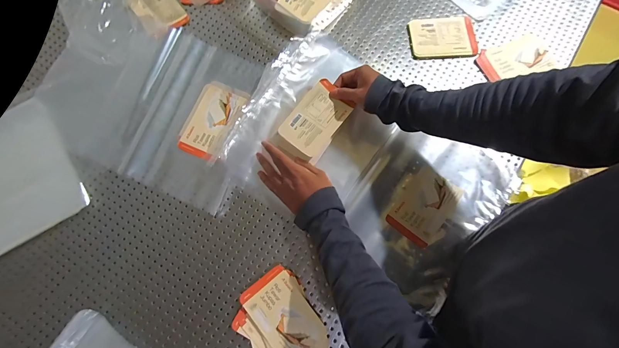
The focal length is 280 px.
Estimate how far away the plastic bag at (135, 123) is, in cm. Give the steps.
Edge pixels: (37, 90), (227, 174)
True size ≈ 39.3 cm
Size in pixels = sqrt((227 - 37)^2 + (174 - 90)^2) = 208 px
Depth = focal length * true size / size in pixels = 280 * 39.3 / 208 = 52.9 cm
